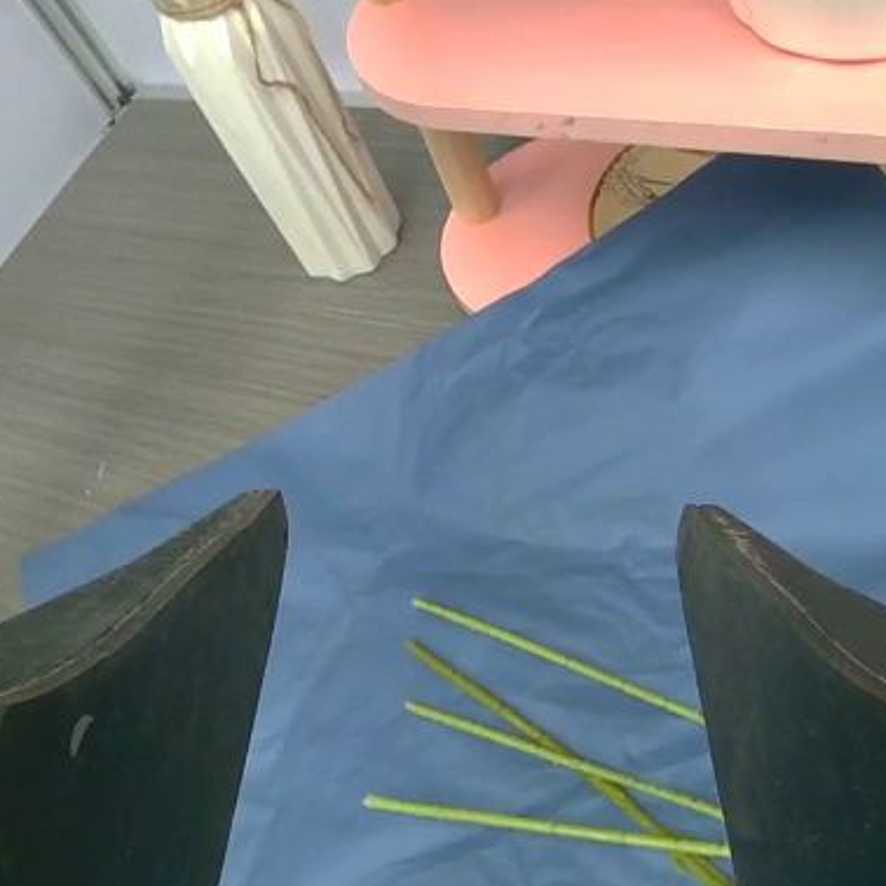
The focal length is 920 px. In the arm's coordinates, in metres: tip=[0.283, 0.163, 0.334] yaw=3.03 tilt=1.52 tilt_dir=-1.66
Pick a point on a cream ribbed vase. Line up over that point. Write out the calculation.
Cream ribbed vase: pixel (237, 38)
Where the gripper would land: (692, 876)
Gap right in the picture ≈ -0.178 m
Gap up in the picture ≈ 0.391 m
Picture right, in the arm's axes = (cos(yaw), sin(yaw)) = (cos(3.03), sin(3.03)) = (-0.994, 0.111)
Picture up, in the arm's axes = (-sin(yaw), cos(yaw)) = (-0.111, -0.994)
Move = gap right × picture right + gap up × picture up = -0.178 × (-0.994, 0.111) + 0.391 × (-0.111, -0.994) = (0.134, -0.408) m
New position = tip + move = (0.283, 0.163) + (0.134, -0.408) = (0.417, -0.245) m
Distance to move = √(0.134² + (-0.408)²) = 0.429 m
Lined up before the move (within 0.02 m)? 0.429 ≥ 0.02, so no
